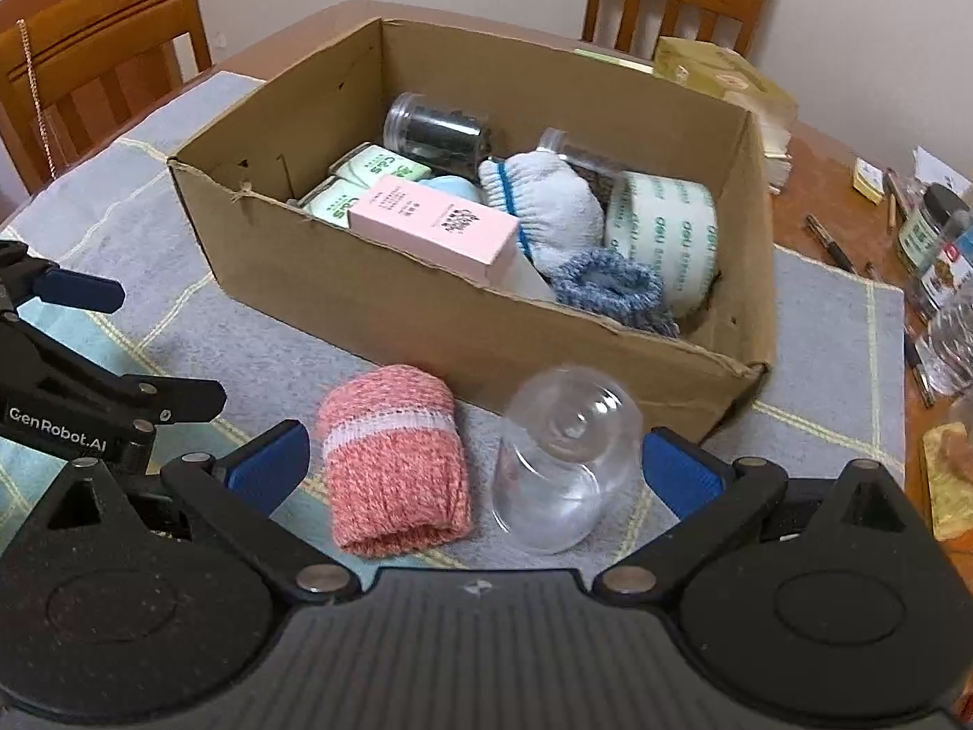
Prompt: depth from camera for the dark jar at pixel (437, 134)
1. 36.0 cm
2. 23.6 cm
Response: 1

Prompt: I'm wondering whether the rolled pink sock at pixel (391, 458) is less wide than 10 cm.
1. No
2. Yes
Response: 2

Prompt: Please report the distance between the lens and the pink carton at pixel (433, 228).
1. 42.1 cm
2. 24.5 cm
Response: 2

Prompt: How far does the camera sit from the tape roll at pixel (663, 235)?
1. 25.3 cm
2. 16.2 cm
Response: 1

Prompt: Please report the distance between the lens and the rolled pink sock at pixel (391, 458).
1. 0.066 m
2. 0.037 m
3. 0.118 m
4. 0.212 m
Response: 4

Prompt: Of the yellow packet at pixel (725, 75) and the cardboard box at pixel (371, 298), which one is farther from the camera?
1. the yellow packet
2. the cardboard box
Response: 1

